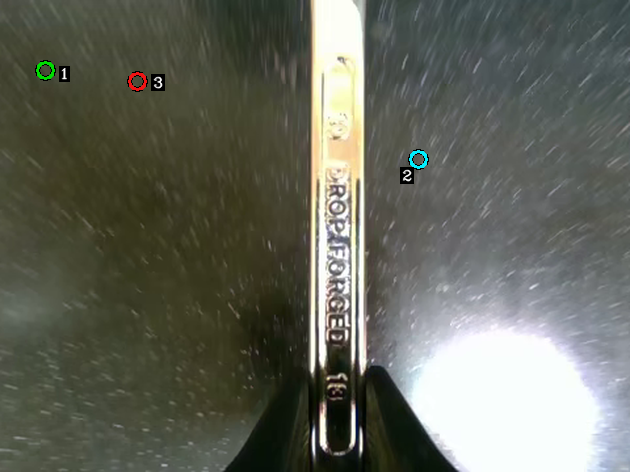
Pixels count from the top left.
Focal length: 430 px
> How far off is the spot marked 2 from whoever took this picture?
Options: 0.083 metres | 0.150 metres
0.150 metres
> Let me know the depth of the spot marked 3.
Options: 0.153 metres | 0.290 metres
0.153 metres
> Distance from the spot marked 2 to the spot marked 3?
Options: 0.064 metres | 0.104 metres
0.104 metres
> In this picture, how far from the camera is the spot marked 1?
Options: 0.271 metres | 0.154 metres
0.154 metres
